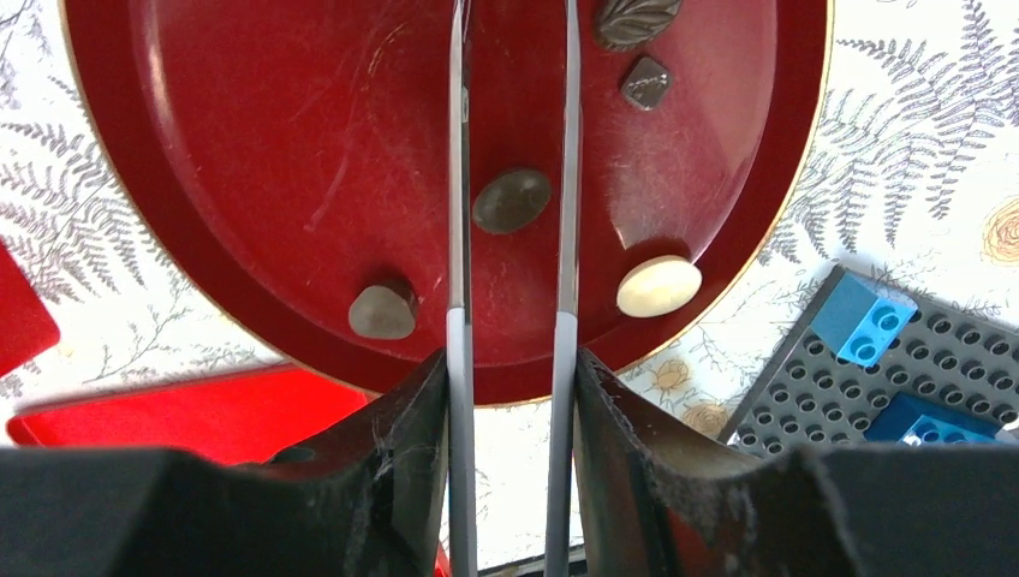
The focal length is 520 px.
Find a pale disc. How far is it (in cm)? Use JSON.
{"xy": [659, 287], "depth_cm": 24.3}
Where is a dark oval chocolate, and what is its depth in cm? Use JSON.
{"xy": [512, 201], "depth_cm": 23.0}
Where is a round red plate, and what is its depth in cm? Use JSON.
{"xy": [240, 180], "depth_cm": 25.3}
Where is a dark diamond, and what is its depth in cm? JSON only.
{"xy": [647, 82], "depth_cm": 21.4}
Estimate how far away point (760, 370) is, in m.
0.28
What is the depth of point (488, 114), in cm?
23.2
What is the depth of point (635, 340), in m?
0.26
